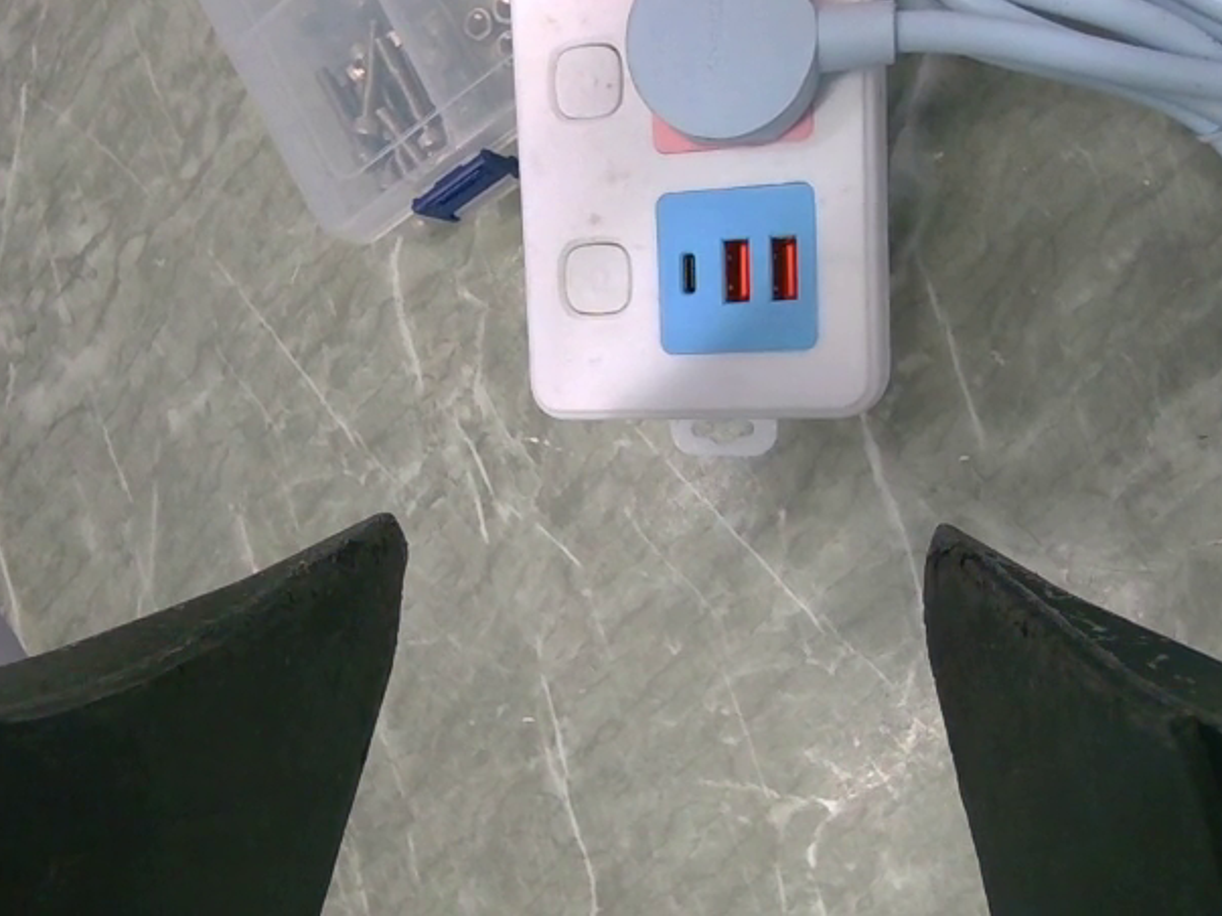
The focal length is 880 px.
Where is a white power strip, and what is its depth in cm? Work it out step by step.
Pixel: (704, 252)
Opposite edges: (521, 183), (884, 177)
Size in pixels = √((884 − 521)² + (183 − 177)²) = 363 px
True size ≈ 7.8 cm
Depth = focal length × true size / size in pixels = 880 × 7.8 / 363 = 18.9 cm
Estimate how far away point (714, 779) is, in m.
0.282
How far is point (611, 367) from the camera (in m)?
0.191
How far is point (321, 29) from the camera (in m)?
0.240
